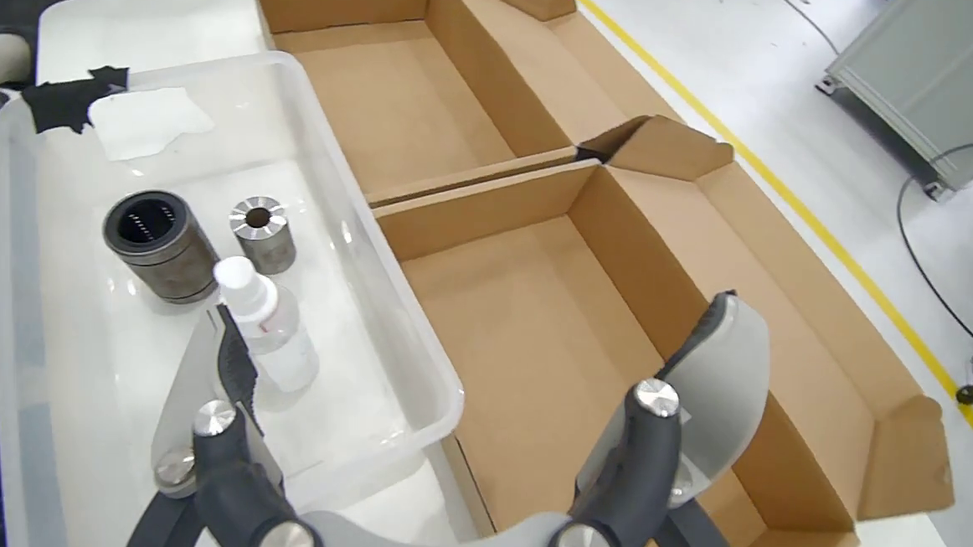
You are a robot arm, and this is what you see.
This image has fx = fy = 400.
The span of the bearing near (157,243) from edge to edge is 5.1cm.
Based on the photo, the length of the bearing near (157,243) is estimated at 8.2cm.
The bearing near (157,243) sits 24.3cm from the camera.
